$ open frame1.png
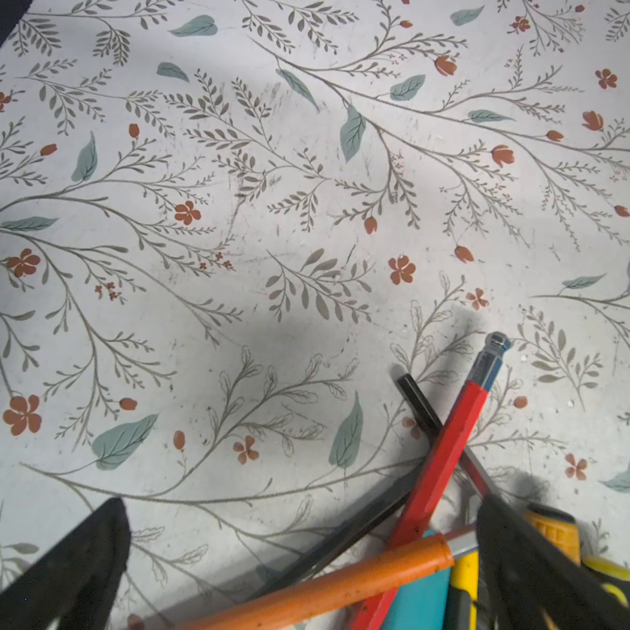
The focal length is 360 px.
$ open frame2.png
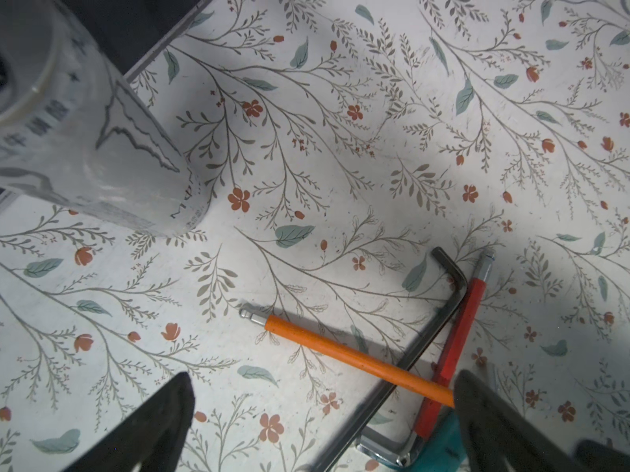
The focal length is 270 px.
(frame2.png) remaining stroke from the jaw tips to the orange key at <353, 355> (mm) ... 78
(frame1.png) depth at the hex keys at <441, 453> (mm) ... 163
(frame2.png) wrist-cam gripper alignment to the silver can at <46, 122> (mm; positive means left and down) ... +74, -81
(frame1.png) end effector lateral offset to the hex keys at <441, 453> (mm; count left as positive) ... -65
